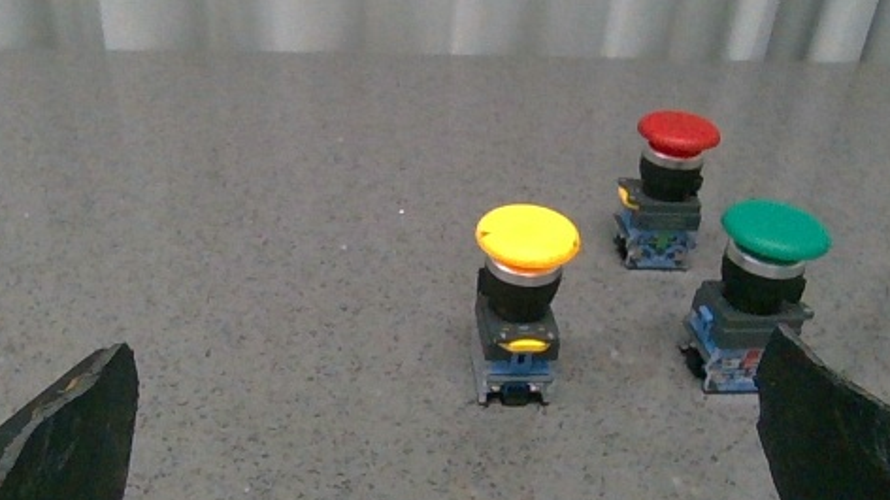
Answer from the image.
Going to the red-capped button seen at (677, 134) after the yellow cap seen at (527, 238), would the gripper head right or left? -> Right
If the image is covered over from the bottom upward, is the green button seen at (774, 231) hidden before the red-capped button seen at (677, 134)? -> Yes
Suppose the yellow cap seen at (527, 238) is rotated so it points at the green button seen at (774, 231). Does it then point right or left in the camera's view? -> Right
If I widen the canvas only on the side where the green button seen at (774, 231) lies relative to the gripper, do I extend the right or left edge? -> Right
